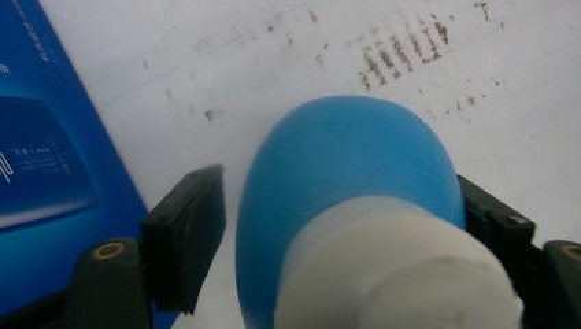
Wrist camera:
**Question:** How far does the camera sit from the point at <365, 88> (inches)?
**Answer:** I'd say 8.6 inches.

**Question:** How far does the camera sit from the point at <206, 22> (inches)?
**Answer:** I'd say 8.3 inches.

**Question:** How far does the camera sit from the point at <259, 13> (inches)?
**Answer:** I'd say 8.3 inches.

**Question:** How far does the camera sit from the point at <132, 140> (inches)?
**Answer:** I'd say 8.7 inches.

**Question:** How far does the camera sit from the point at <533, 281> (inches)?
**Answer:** I'd say 2.6 inches.

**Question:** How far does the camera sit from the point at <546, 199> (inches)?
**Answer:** I'd say 9.2 inches.

